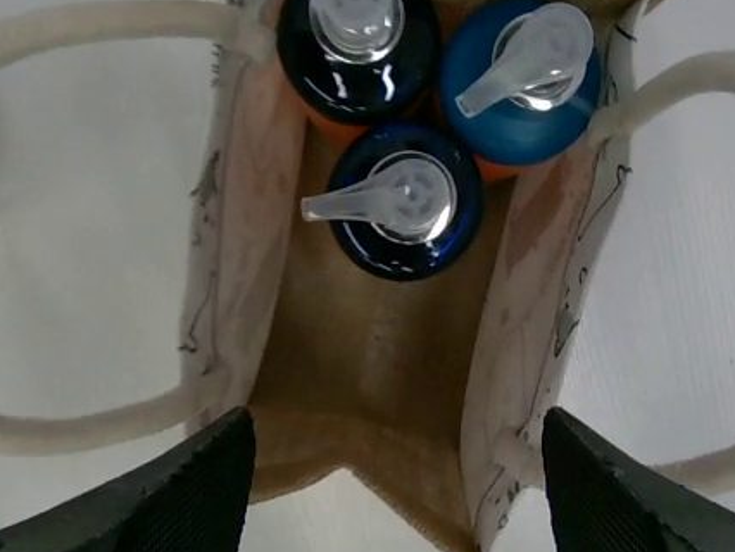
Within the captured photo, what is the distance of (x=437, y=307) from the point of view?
36.8 cm

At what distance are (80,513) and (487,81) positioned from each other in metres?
0.148

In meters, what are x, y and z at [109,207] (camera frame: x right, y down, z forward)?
(-0.136, -0.036, 0.371)

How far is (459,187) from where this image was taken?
224 mm

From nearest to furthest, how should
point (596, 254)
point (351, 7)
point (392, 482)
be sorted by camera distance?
point (351, 7) → point (596, 254) → point (392, 482)

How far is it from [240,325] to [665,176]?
24.2 cm

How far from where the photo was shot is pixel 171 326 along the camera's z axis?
37.3 cm

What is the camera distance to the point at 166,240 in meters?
0.371

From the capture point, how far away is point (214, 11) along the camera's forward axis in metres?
0.202

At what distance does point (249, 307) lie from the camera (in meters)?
0.287

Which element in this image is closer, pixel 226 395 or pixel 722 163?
pixel 226 395

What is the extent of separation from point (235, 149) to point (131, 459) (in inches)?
8.61

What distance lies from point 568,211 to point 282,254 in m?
0.139

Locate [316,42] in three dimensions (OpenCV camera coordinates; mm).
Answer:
(-16, -74, 223)

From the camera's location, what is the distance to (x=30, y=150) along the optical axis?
36.9cm

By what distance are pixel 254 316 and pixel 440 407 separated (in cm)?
12.5

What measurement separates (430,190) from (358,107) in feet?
0.182

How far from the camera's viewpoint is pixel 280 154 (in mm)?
306

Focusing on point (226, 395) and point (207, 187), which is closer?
point (207, 187)

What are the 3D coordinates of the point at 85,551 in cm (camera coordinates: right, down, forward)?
(-3.1, 3.0, 7.4)

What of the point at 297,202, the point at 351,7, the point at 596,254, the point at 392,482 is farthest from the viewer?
the point at 297,202

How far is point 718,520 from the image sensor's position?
0.277 ft

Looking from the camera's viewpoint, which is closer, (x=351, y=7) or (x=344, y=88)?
(x=351, y=7)
